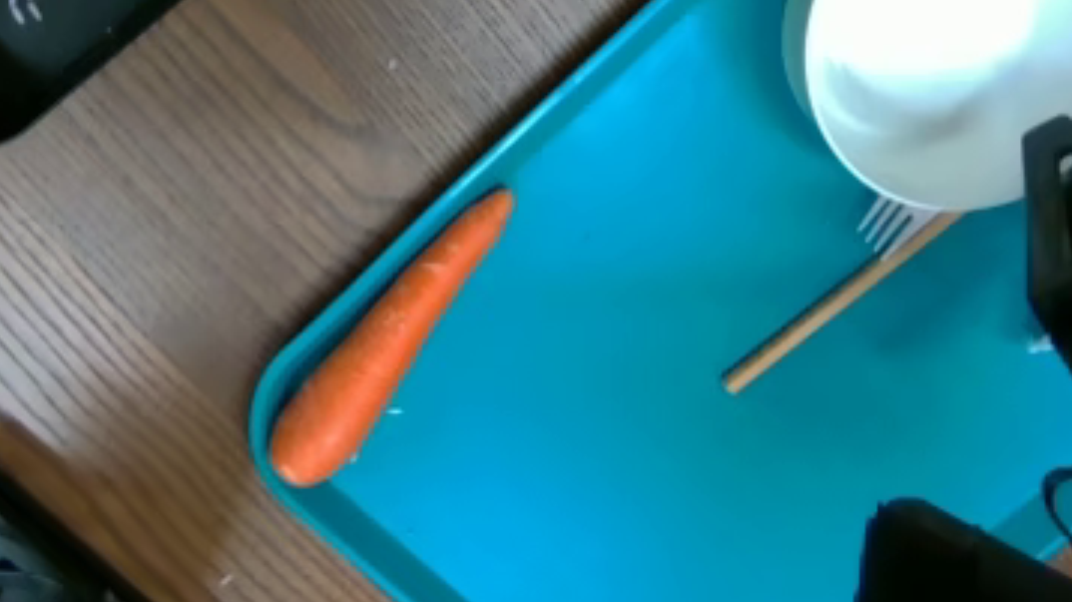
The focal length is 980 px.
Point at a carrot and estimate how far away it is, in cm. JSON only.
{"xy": [342, 399], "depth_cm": 35.9}
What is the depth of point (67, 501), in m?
0.390
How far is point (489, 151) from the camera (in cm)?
34.9
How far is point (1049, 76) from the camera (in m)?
0.350
